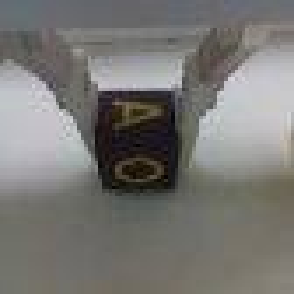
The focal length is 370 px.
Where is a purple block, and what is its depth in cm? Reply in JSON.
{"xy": [141, 148], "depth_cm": 15.8}
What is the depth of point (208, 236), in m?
0.16
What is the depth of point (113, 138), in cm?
15.7
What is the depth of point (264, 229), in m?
0.16
